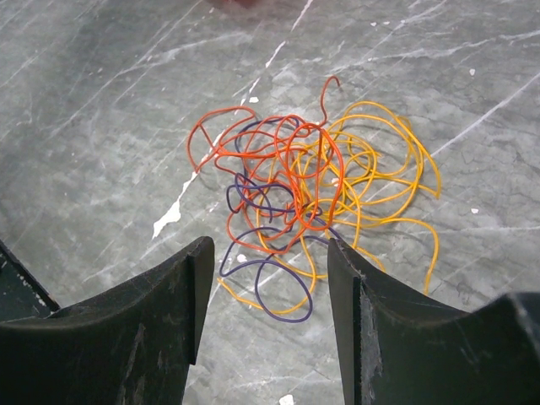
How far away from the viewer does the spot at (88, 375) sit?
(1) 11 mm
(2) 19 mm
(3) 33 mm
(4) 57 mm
4
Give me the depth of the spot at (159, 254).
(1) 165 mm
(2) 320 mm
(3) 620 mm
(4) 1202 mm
2
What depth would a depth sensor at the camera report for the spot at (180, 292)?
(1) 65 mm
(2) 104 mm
2
